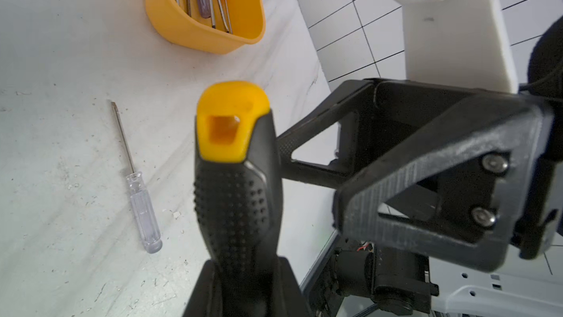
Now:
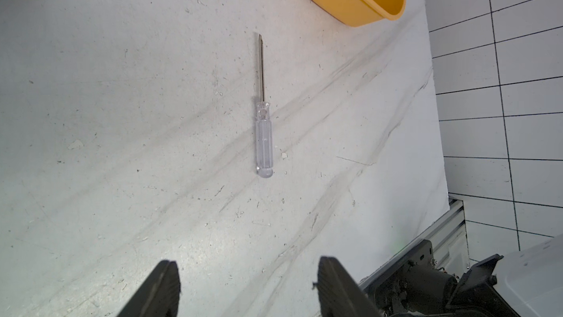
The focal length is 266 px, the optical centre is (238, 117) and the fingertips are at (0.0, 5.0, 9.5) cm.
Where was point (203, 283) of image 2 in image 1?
out of view
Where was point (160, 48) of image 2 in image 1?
out of view
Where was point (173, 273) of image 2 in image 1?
out of view
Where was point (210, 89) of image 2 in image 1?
[60, 186]
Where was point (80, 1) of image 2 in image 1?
out of view
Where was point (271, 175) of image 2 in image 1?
[161, 246]
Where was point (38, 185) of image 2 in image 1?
out of view
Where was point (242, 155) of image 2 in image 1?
[122, 239]
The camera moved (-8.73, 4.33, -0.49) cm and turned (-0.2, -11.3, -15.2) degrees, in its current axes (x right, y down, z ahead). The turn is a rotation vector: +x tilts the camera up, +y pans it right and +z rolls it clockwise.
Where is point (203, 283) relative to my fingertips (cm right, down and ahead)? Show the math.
In image 1: out of view, so can't triangulate
Depth ≈ 24.1 cm
Right of the camera ≈ -3.3 cm
Down from the camera ≈ 14.1 cm
Offset = (right, down, depth) − fingertips = (-3.3, 14.1, 24.1) − (0.0, 5.0, 9.5) = (-3.3, 9.1, 14.6) cm
Would the fingertips close on that exact spot? no
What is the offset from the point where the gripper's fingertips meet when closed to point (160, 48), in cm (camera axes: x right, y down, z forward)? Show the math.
In image 1: out of view, so can't triangulate
Depth ≈ 23.2 cm
Right of the camera ≈ -6.9 cm
Down from the camera ≈ -5.6 cm
Offset = (right, down, depth) − fingertips = (-6.9, -5.6, 23.2) − (0.0, 5.0, 9.5) = (-6.9, -10.6, 13.7) cm
Would the fingertips close on that exact spot? no
